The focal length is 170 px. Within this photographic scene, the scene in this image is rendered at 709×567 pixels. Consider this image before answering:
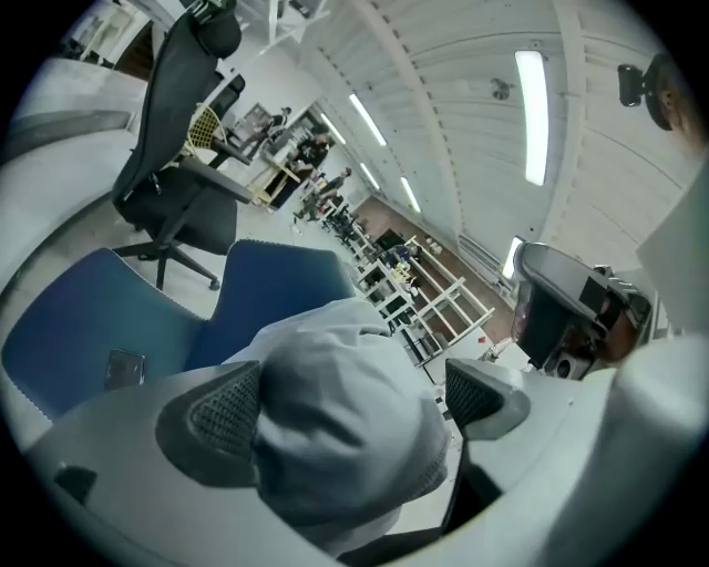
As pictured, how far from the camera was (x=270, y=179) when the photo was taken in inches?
65.14

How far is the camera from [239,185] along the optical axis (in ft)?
1.367

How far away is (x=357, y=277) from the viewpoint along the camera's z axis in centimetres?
306.6

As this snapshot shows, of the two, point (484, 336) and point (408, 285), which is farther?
point (484, 336)

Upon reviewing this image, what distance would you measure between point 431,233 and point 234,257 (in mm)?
4962

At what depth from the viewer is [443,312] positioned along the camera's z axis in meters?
3.660

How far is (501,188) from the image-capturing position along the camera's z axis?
1.829 metres

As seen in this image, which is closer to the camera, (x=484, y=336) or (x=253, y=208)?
(x=253, y=208)

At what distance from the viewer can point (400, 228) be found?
14.902 ft

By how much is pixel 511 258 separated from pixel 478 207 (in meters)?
1.171

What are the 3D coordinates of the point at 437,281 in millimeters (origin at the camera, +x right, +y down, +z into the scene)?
(2021, 3, 4015)

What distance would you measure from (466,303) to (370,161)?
4.777 m

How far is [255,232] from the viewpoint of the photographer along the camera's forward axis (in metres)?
1.666

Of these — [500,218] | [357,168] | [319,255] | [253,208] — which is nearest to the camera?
[319,255]

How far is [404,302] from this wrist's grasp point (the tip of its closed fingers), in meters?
2.888

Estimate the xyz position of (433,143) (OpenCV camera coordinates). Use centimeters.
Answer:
(121.5, -221.1, 208.0)

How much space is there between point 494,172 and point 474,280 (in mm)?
2716

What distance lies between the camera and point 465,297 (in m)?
3.620

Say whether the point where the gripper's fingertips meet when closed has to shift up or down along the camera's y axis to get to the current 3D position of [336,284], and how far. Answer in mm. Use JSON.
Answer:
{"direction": "up", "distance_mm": 50}

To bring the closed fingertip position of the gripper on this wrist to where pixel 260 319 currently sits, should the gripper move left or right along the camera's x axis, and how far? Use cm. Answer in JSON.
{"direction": "left", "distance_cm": 16.8}

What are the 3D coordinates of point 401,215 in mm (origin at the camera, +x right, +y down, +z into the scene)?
(1273, -1920, 4561)

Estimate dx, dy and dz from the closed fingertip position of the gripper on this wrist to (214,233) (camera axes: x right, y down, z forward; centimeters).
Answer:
(-56.1, -24.2, 40.8)

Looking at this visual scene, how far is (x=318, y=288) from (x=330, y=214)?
4.364m

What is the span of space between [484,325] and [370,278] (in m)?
2.863

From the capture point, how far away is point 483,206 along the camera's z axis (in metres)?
2.483

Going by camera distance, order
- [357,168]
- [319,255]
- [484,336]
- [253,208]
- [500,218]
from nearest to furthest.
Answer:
[319,255]
[253,208]
[500,218]
[484,336]
[357,168]

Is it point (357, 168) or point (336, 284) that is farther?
point (357, 168)
